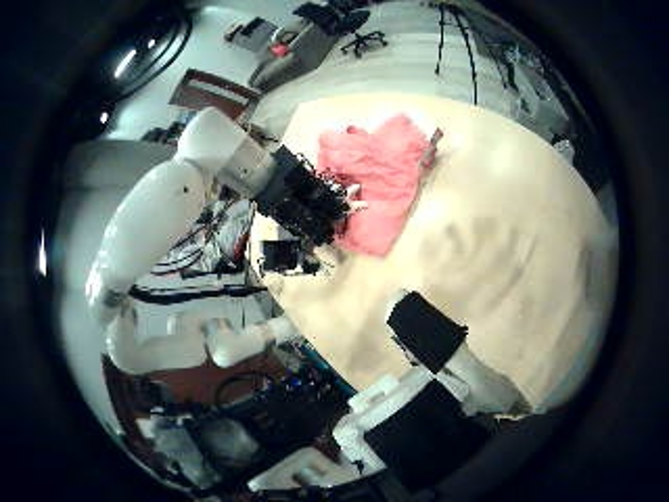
How far is point (251, 187) from where the picture was taken?
19.9 cm
In terms of distance from the camera, does point (304, 331) exceed point (366, 329)? Return a boolean.
true
Straight-line distance, point (356, 116) to point (304, 331)?
67.1 cm
Say the depth of point (320, 203).
26.2 cm
Tell me how far into the scene point (335, 306) sits, measured from the camera.
39.6 cm
